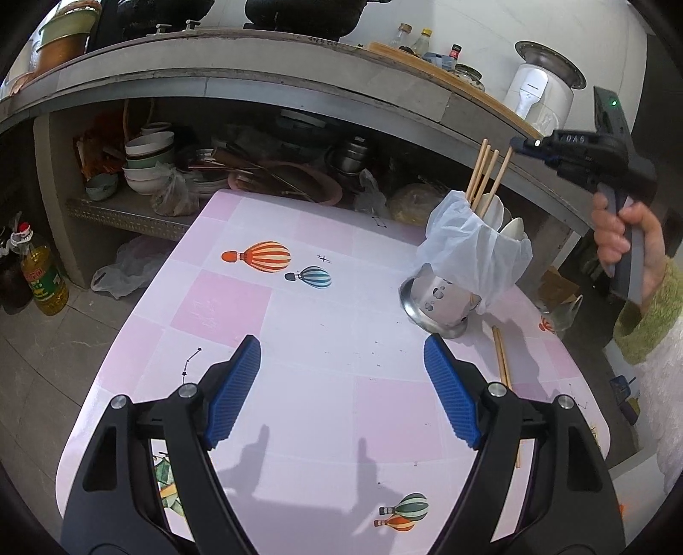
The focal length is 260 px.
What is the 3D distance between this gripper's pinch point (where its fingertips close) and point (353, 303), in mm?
207

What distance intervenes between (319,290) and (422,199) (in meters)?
0.355

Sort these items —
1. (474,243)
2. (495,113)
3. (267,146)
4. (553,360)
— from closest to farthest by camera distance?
1. (474,243)
2. (495,113)
3. (553,360)
4. (267,146)

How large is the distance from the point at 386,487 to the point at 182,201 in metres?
0.655

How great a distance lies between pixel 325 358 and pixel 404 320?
130mm

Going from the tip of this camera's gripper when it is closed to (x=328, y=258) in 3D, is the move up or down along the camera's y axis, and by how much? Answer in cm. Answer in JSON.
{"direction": "up", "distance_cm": 5.4}

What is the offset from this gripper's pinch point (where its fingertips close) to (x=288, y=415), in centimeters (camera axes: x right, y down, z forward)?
(-4.8, 9.3, 7.6)

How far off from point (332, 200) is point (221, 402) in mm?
564

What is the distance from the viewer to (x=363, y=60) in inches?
10.55

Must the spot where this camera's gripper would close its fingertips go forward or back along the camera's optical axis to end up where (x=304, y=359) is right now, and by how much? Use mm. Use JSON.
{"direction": "forward", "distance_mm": 126}

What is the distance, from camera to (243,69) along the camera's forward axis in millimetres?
267

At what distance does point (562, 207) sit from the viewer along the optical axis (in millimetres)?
437

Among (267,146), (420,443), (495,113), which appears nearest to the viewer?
(420,443)

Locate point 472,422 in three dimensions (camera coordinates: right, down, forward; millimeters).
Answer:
(40, 46, 64)

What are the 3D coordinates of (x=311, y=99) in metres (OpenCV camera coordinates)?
(-0.048, -0.263, 0.336)

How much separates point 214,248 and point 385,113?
0.322 metres

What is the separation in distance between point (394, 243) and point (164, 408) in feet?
1.479

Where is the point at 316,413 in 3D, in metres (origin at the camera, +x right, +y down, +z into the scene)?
(-0.024, 0.131, 0.215)

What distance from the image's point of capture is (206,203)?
1.898 ft

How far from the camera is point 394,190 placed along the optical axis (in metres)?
0.693

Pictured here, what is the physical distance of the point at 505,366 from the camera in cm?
32.2

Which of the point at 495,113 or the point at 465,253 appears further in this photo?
the point at 495,113

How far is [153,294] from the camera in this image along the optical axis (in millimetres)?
246

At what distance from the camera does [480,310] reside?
0.310 m

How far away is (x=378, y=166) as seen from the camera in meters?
0.805

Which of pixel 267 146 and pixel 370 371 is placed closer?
pixel 370 371
